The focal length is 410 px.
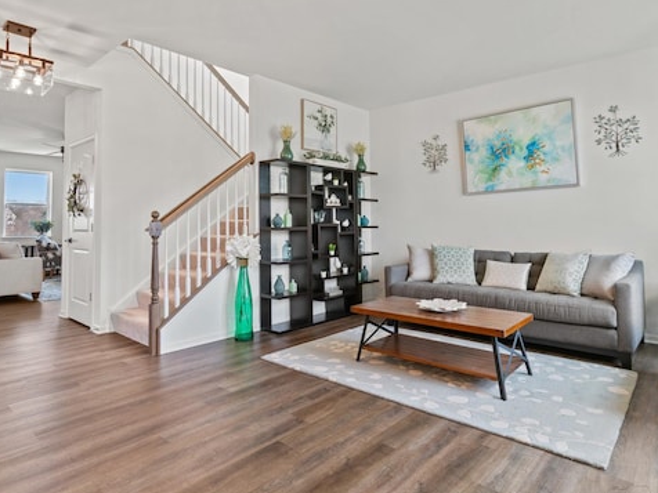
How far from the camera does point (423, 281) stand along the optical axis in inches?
177

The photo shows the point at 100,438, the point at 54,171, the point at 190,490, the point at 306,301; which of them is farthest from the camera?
the point at 54,171

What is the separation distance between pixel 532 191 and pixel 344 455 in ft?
11.7

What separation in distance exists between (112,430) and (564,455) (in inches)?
90.3

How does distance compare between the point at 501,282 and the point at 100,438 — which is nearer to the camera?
the point at 100,438

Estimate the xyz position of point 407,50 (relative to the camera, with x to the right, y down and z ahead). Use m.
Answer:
(0.71, -1.79, 3.71)

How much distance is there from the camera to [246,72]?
169 inches

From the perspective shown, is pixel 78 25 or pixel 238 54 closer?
pixel 78 25

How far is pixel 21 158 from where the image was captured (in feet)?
30.2

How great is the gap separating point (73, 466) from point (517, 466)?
2.02m

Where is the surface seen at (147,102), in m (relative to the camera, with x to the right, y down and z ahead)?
(-2.09, -1.66, 4.77)

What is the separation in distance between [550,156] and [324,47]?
253 centimetres

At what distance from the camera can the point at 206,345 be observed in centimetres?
384

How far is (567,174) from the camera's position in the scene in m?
4.09

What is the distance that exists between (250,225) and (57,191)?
7821 mm

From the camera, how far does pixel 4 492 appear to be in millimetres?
1709

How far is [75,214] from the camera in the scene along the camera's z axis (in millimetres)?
4847

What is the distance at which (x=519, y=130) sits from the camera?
436 cm

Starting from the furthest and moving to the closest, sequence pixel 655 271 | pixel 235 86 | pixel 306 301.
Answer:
pixel 235 86 > pixel 306 301 > pixel 655 271

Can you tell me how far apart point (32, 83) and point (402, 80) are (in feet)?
11.5

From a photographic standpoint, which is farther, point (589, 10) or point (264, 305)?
point (264, 305)

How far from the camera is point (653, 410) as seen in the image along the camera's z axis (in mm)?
2363

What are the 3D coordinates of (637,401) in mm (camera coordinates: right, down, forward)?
(1914, 958, 2503)
